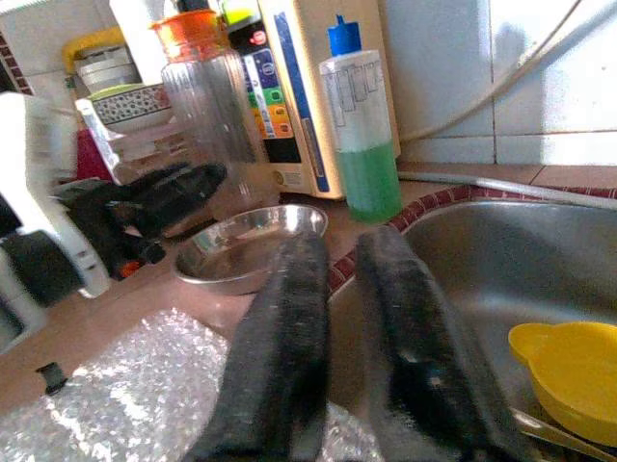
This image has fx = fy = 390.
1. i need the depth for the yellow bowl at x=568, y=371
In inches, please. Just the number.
12.4
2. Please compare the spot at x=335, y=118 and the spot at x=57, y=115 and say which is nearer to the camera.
spot at x=57, y=115
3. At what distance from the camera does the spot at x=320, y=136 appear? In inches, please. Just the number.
16.5
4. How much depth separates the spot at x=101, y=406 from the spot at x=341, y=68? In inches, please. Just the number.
4.5
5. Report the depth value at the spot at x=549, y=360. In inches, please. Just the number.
12.9
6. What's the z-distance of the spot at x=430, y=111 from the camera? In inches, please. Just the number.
19.7
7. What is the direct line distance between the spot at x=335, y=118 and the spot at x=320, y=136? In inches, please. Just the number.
1.5
